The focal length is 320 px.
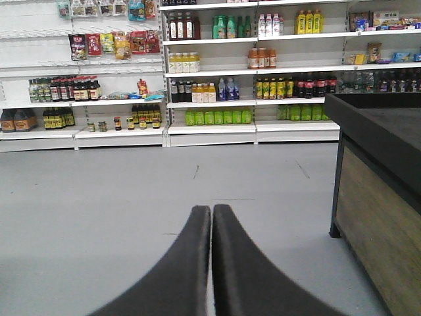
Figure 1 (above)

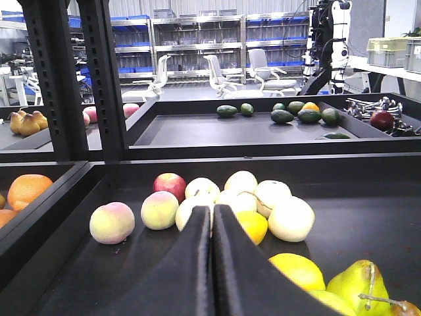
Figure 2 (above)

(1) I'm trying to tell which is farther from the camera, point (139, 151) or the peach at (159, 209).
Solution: Point (139, 151) is farther.
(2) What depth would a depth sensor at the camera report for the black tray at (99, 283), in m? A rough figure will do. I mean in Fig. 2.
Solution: Roughly 0.5 m from the viewpoint.
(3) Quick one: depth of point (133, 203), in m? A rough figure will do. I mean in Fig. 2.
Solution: Around 0.8 m.
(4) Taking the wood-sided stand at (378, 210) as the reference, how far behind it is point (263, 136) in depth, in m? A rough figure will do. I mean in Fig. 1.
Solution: Around 2.0 m, I think.
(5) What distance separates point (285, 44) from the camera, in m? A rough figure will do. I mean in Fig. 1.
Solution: I'd estimate 3.2 m.
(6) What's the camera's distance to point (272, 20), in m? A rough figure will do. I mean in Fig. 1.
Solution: Its depth is about 3.0 m.
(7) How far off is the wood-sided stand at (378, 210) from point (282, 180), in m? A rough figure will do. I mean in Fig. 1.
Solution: Around 1.2 m, point to point.
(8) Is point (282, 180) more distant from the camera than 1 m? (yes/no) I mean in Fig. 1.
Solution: Yes.
